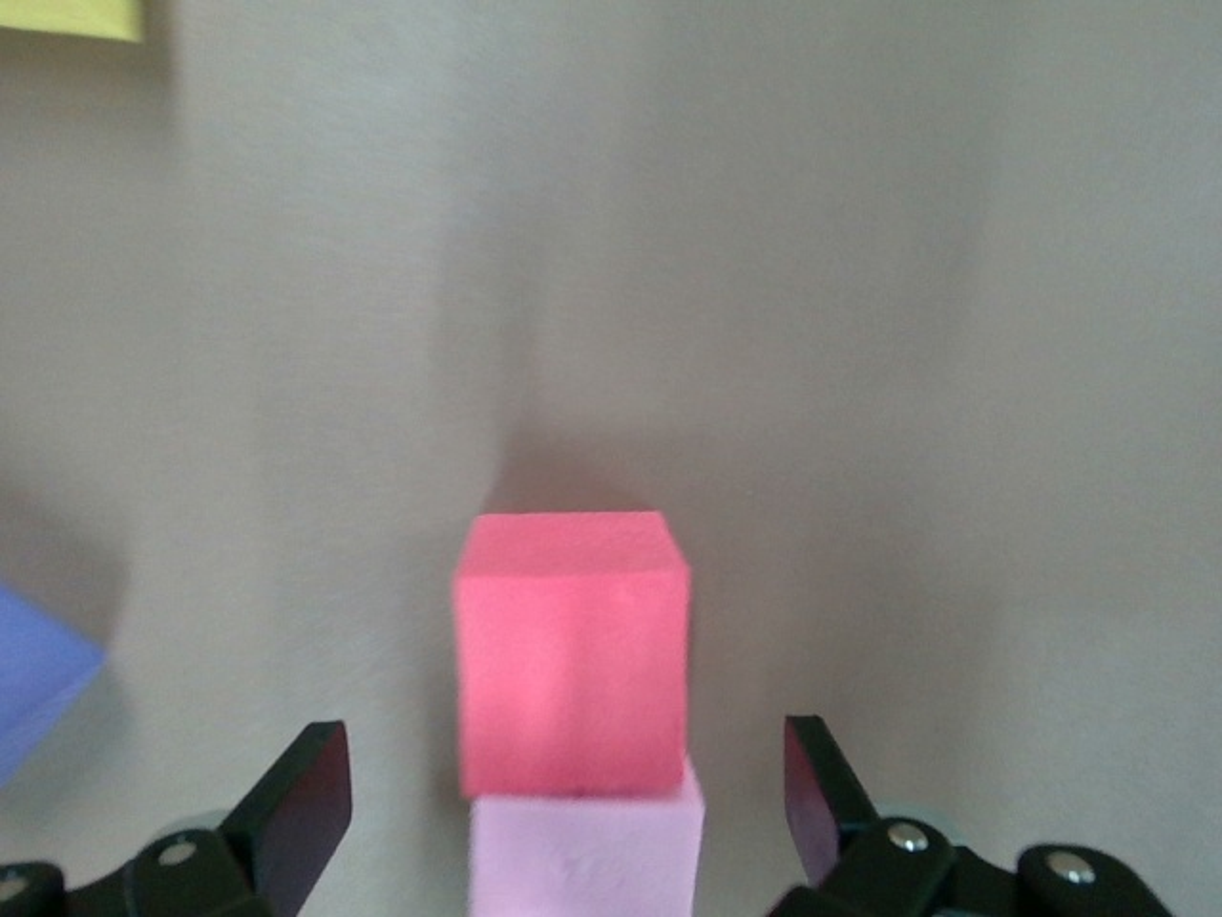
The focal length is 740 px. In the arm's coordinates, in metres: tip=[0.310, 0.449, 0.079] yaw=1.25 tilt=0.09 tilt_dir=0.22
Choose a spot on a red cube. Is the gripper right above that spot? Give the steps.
Red cube: at (568, 650)
Going straight down, the gripper lands at: (567, 675)
Error right in the picture: about 0.000 m
Error up in the picture: about 0.007 m
Picture right, in the arm's axes = (cos(yaw), sin(yaw)) = (cos(1.25), sin(1.25)) = (0.315, 0.949)
Picture up, in the arm's axes = (-sin(yaw), cos(yaw)) = (-0.949, 0.315)
Move = error right * picture right + error up * picture up = 0.000 * (0.315, 0.949) + 0.007 * (-0.949, 0.315) = (-0.007, 0.002) m
Goal = tip + move = (0.310, 0.449) + (-0.007, 0.002) = (0.303, 0.451) m
Length of the move = sqrt((-0.007)^2 + 0.002^2) = 0.007 m
Lined up (within 0.02 m)? 0.007 < 0.02, so yes
